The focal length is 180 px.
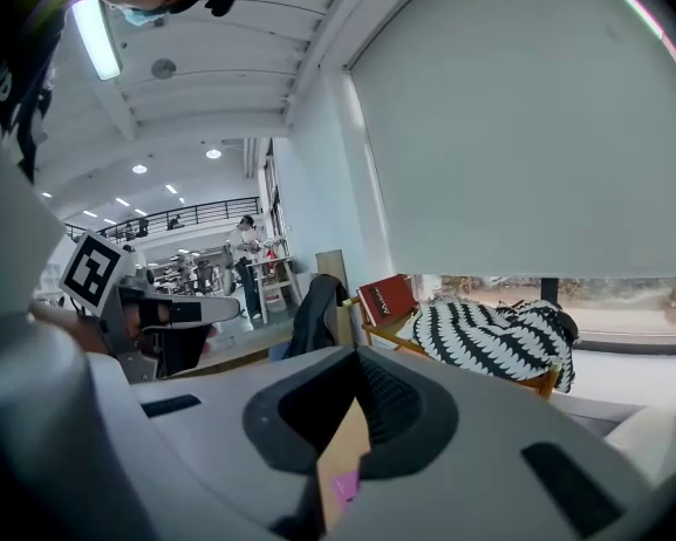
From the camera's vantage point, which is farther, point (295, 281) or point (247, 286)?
point (247, 286)

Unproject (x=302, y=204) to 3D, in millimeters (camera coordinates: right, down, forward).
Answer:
(-433, -795, 2048)

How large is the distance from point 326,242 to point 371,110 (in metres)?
1.170

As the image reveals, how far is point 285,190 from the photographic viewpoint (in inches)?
106.84

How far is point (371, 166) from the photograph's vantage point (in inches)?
44.58

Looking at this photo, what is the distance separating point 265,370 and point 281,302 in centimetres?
266.1

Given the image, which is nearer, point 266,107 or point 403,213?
point 403,213

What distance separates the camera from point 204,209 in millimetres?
4778

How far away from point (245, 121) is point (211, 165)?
4.558 m

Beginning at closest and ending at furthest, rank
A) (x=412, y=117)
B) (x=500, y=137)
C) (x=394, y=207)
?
(x=500, y=137) → (x=412, y=117) → (x=394, y=207)

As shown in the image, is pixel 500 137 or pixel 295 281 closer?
pixel 500 137

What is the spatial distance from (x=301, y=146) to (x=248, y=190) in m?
4.788

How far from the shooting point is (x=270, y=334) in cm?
190.8

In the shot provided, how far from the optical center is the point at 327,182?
4.529ft

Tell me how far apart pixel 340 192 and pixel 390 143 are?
494 millimetres

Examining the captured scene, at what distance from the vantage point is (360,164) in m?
1.111

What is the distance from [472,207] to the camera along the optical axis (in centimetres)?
63.8

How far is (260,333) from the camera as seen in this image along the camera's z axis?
1.931 meters

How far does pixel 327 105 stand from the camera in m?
1.100

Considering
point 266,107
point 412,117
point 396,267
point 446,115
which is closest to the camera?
point 446,115

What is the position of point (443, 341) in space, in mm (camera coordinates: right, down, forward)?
(258, 180, 381)

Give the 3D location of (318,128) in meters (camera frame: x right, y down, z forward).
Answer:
(-0.203, -1.262, 1.312)

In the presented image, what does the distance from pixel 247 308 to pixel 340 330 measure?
5.388ft
